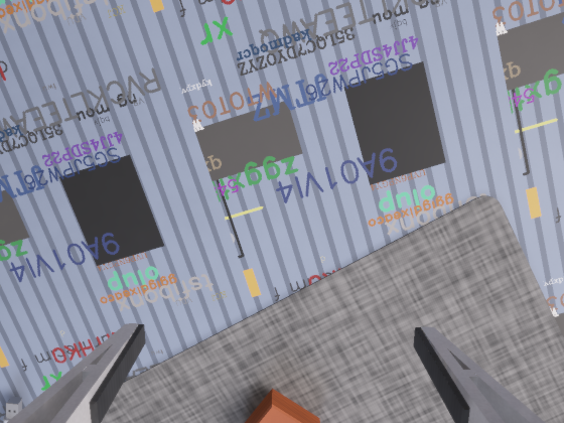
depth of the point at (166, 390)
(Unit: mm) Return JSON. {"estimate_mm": 311}
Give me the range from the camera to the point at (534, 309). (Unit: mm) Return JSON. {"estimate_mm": 297}
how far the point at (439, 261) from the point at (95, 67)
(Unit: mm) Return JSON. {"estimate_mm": 233}
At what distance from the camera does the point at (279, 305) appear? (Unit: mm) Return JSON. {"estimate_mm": 297}
